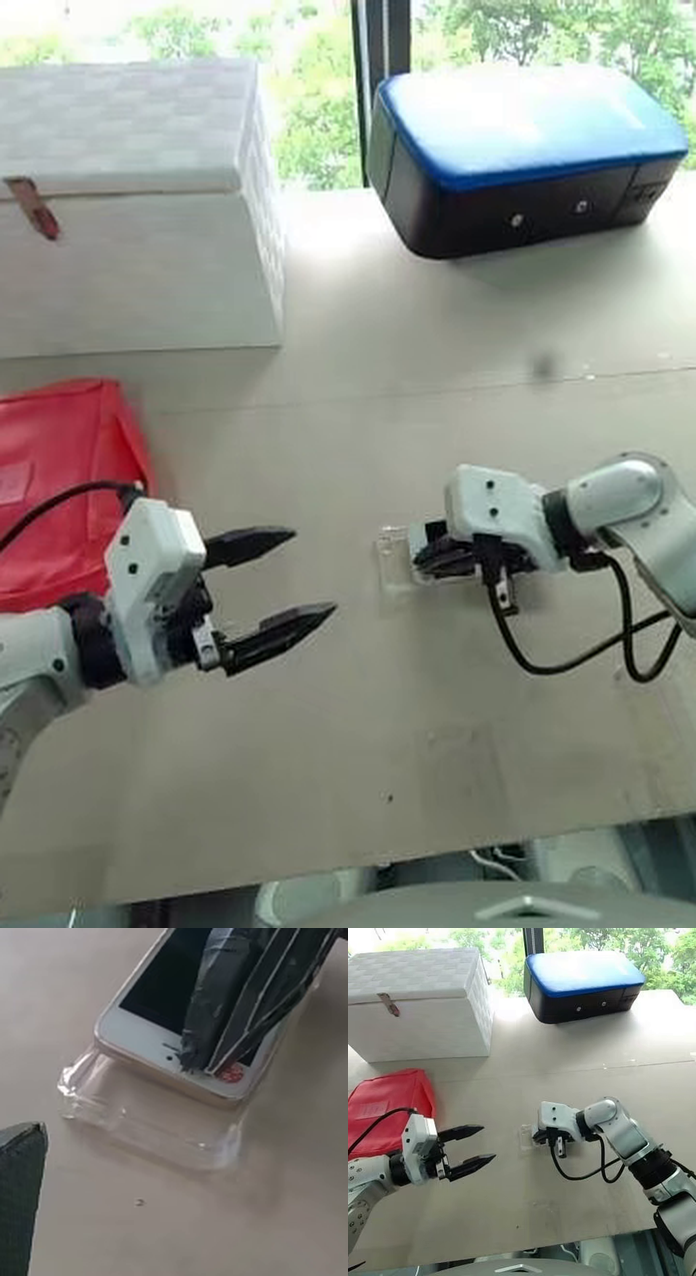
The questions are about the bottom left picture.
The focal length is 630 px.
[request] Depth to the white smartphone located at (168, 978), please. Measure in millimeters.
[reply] It's about 224 millimeters away.
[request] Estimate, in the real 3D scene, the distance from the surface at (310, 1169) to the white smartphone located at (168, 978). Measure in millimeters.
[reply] It's about 84 millimeters.
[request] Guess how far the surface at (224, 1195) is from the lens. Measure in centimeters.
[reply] Roughly 18.2 centimeters.
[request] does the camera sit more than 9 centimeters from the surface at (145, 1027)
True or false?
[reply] True
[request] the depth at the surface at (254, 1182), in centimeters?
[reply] Somewhere near 18.6 centimeters.
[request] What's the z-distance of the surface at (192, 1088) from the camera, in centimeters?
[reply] 20.3 centimeters, roughly.
